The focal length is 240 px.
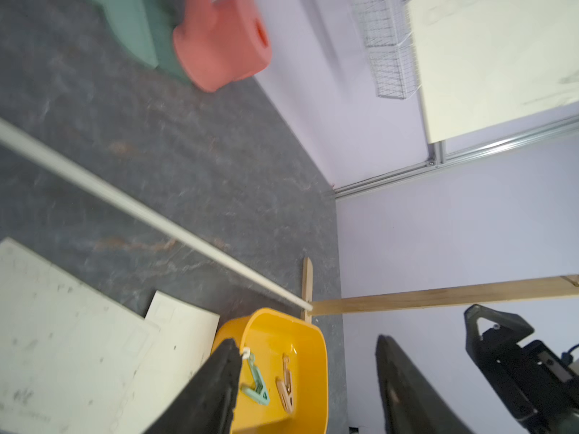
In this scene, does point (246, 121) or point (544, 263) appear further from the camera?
point (544, 263)

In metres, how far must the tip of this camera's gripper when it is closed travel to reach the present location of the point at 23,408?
0.22

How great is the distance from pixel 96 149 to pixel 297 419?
1.539 ft

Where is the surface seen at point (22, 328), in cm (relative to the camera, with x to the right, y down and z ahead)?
(-19.5, 7.7, 19.2)

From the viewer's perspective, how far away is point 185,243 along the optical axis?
32.1cm

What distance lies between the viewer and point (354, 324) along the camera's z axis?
759 mm

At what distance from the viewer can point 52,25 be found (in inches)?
10.03

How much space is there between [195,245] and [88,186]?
124mm

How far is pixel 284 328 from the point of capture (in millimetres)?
403

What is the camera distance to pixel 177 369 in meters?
0.27

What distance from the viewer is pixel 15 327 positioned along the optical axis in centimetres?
18.9

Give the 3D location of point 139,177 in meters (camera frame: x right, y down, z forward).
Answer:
(-0.173, -0.043, 0.294)

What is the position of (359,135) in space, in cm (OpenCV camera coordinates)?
(22.5, -24.3, 76.0)

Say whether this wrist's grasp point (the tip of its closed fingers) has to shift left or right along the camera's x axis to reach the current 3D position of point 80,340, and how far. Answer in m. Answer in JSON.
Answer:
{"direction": "left", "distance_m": 0.180}

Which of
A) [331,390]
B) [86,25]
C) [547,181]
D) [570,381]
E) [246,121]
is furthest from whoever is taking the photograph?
[547,181]

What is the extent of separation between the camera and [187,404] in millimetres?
67

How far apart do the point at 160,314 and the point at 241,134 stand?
0.33 m

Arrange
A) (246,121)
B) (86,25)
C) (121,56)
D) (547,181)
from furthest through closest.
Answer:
(547,181), (246,121), (121,56), (86,25)

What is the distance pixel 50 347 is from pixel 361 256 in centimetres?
76.9

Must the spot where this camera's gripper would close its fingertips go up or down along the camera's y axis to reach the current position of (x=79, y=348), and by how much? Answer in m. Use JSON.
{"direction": "down", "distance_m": 0.052}

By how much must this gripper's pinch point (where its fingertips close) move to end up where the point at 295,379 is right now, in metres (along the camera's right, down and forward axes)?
(0.007, 0.227, 0.352)

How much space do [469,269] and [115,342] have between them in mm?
791

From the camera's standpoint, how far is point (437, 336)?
0.64 m

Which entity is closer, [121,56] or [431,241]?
[121,56]

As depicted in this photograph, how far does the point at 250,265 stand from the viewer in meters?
0.42

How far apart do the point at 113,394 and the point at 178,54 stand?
0.41m
